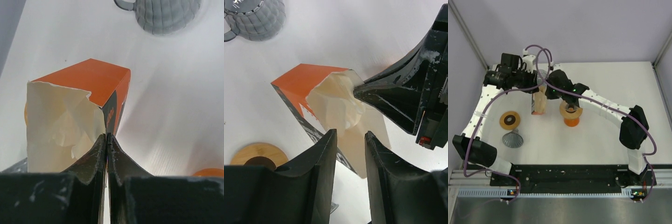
<question>Compute the lateral displacement of the filter seen at (337, 105) from the center of the fingertips. No need to be exact.</question>
<answer>Left by 13 mm</answer>
<question>How deep is the grey mug seen at (250, 14) relative to the fingertips, in the gripper's pointing direction? No need to be exact.</question>
<answer>212 mm</answer>
<question>Robot, how far forward along the gripper's pointing direction is the filter seen at (337, 105) from your fingertips? No need to be exact.</question>
<answer>51 mm</answer>
